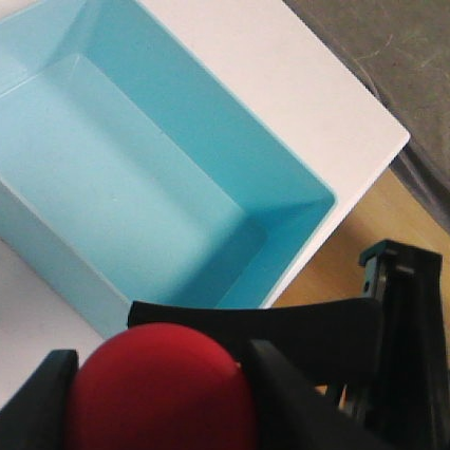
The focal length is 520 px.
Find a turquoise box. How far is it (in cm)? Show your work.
Pixel: (69, 118)
Edges: (18, 251), (200, 63)
Span in pixels = √((200 − 18)² + (251 − 63)²) = 262 px
Physical span ≈ 24.4 cm
Distance from the camera = focal length × physical span ÷ span in pixels = 520 × 24.4 ÷ 262 = 48.4 cm
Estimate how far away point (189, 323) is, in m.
0.21
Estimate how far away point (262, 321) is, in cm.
20.1
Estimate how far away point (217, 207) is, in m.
0.56
